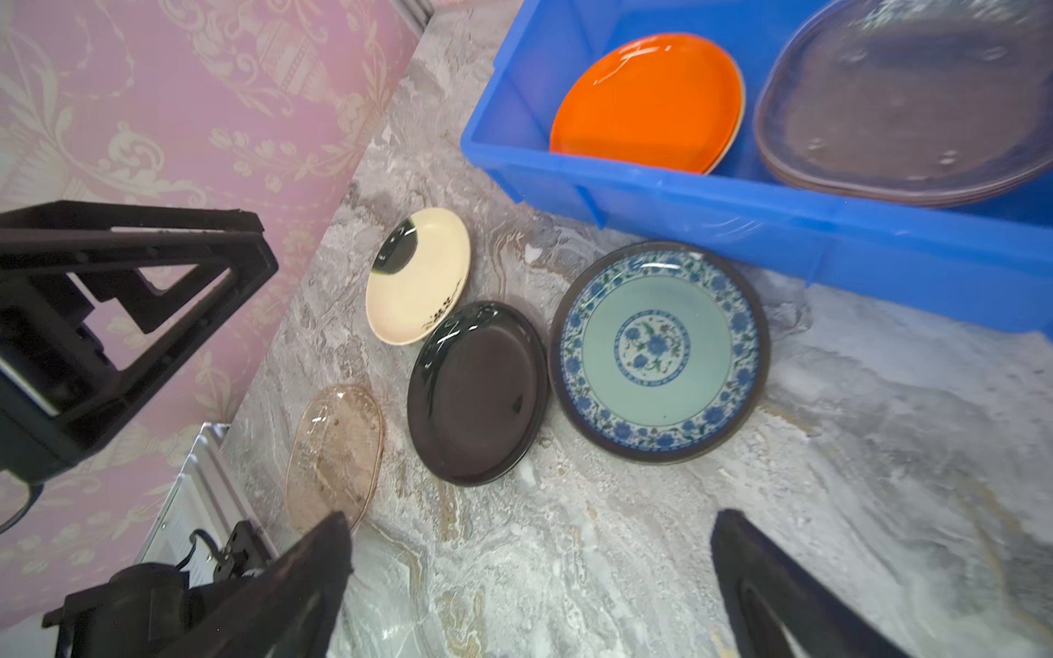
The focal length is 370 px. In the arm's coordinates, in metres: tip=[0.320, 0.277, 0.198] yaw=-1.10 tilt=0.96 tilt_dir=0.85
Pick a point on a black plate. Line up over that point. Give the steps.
Black plate: at (477, 398)
Going straight down, the gripper lands at: (660, 509)
Gap right in the picture ≈ -0.145 m
Gap up in the picture ≈ 0.081 m
Picture right, in the arm's axes = (cos(yaw), sin(yaw)) = (cos(-1.10), sin(-1.10)) = (0.454, -0.891)
Picture up, in the arm's axes = (-sin(yaw), cos(yaw)) = (0.891, 0.454)
Move = gap right × picture right + gap up × picture up = -0.145 × (0.454, -0.891) + 0.081 × (0.891, 0.454) = (0.006, 0.166) m
New position = tip + move = (0.320, 0.277) + (0.006, 0.166) = (0.326, 0.443) m
Distance to move = √(0.006² + 0.166²) = 0.166 m
Lined up before the move (within 0.02 m)? 0.166 ≥ 0.02, so no
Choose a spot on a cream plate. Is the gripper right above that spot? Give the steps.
Cream plate: at (418, 277)
Going straight down, the gripper lands at: (660, 509)
Gap right in the picture ≈ -0.235 m
Gap up in the picture ≈ 0.219 m
Picture right, in the arm's axes = (cos(yaw), sin(yaw)) = (cos(-1.10), sin(-1.10)) = (0.454, -0.891)
Picture up, in the arm's axes = (-sin(yaw), cos(yaw)) = (0.891, 0.454)
Move = gap right × picture right + gap up × picture up = -0.235 × (0.454, -0.891) + 0.219 × (0.891, 0.454) = (0.088, 0.309) m
New position = tip + move = (0.320, 0.277) + (0.088, 0.309) = (0.408, 0.586) m
Distance to move = √(0.088² + 0.309²) = 0.321 m
Lined up (within 0.02 m)? 0.321 ≥ 0.02, so no
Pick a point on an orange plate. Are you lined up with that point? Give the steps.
Orange plate: at (652, 108)
Going straight down, the gripper lands at: (660, 509)
Gap right in the picture ≈ 0.038 m, after correcting for the viewing angle (in raw pixels, the point is left of the landing spot)
Gap up in the picture ≈ 0.289 m
Picture right, in the arm's axes = (cos(yaw), sin(yaw)) = (cos(-1.10), sin(-1.10)) = (0.454, -0.891)
Picture up, in the arm's axes = (-sin(yaw), cos(yaw)) = (0.891, 0.454)
Move = gap right × picture right + gap up × picture up = 0.038 × (0.454, -0.891) + 0.289 × (0.891, 0.454) = (0.275, 0.097) m
New position = tip + move = (0.320, 0.277) + (0.275, 0.097) = (0.595, 0.374) m
Distance to move = √(0.275² + 0.097²) = 0.292 m
Lined up (within 0.02 m)? 0.292 ≥ 0.02, so no
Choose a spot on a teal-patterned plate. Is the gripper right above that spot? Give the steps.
Teal-patterned plate: at (660, 355)
Going straight down, the gripper lands at: (660, 509)
Gap right in the picture ≈ 0.014 m
Gap up in the picture ≈ 0.095 m
Picture right, in the arm's axes = (cos(yaw), sin(yaw)) = (cos(-1.10), sin(-1.10)) = (0.454, -0.891)
Picture up, in the arm's axes = (-sin(yaw), cos(yaw)) = (0.891, 0.454)
Move = gap right × picture right + gap up × picture up = 0.014 × (0.454, -0.891) + 0.095 × (0.891, 0.454) = (0.091, 0.031) m
New position = tip + move = (0.320, 0.277) + (0.091, 0.031) = (0.411, 0.308) m
Distance to move = √(0.091² + 0.031²) = 0.096 m
Lined up (within 0.02 m)? 0.096 ≥ 0.02, so no
